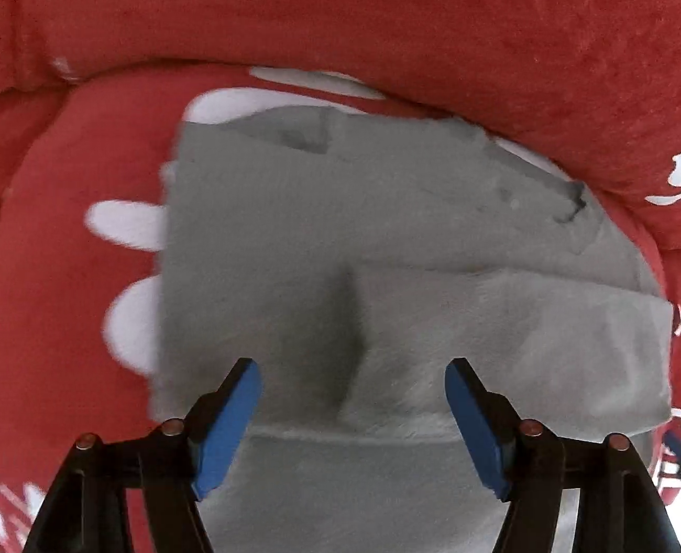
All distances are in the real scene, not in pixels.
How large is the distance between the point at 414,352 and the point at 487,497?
10.2cm

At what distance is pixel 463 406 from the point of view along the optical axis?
9.4 cm

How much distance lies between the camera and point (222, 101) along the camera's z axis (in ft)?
0.62

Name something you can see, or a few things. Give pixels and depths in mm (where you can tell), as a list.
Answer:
- small grey knitted garment (329, 235): 157 mm
- red sofa seat (35, 256)
- red sofa back cushion (402, 15): 121 mm

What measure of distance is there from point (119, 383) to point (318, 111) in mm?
191

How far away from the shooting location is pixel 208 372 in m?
0.13

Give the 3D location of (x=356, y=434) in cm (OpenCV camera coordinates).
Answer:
(0.7, 7.2, 13.4)

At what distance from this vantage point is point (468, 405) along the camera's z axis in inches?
3.55

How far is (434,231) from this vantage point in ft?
0.56

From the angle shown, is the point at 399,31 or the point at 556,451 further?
the point at 399,31

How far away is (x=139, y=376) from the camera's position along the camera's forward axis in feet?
0.45

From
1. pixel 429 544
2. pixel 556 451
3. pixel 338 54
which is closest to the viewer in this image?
pixel 556 451

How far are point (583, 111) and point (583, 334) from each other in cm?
15.6

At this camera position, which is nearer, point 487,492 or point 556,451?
point 556,451

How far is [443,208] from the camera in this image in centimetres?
17.8

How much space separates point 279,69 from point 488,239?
0.19 meters

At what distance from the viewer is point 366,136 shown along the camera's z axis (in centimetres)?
17.8

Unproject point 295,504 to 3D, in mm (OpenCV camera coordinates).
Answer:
(-22, 105, 121)
